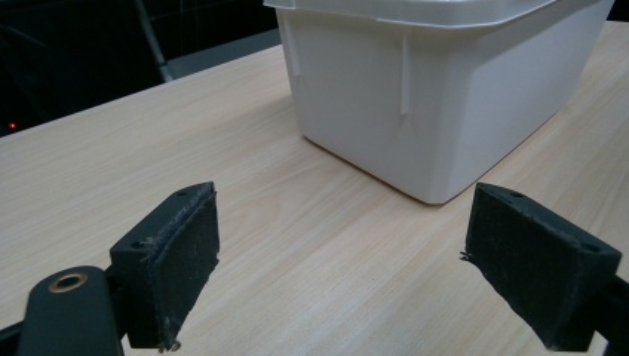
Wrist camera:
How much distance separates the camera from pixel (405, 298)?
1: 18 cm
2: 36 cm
1
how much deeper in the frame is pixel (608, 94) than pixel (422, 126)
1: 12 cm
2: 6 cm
1
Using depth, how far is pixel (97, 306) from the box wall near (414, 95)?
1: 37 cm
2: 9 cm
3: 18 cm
3
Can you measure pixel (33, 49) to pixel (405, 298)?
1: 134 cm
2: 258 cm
1
